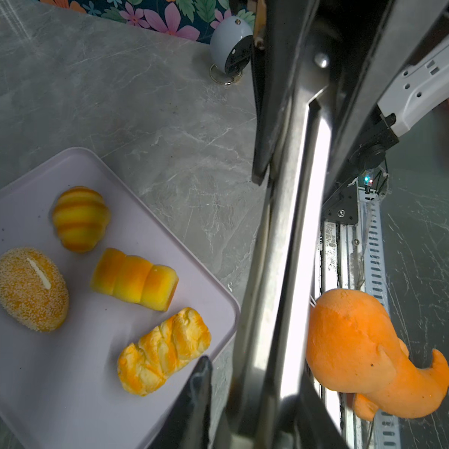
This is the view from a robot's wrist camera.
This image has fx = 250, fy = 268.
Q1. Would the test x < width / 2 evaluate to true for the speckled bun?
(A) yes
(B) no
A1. A

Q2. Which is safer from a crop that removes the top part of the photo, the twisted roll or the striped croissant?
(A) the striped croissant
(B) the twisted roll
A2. B

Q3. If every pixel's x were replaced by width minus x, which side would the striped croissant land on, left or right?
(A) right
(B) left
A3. A

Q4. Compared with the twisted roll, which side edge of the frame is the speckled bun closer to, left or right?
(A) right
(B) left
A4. B

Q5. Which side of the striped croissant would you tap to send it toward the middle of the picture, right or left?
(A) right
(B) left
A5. B

